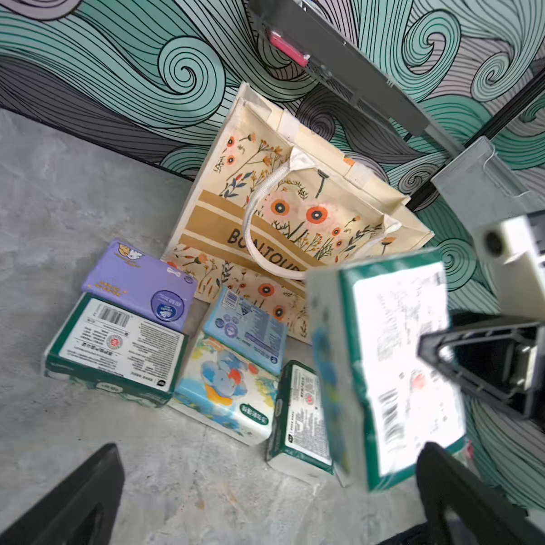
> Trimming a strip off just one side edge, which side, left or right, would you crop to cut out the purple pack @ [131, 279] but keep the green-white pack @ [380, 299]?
left
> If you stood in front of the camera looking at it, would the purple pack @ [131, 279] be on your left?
no
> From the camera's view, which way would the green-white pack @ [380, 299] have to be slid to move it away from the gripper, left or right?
right
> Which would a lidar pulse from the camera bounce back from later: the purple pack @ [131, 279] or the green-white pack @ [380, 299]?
the purple pack
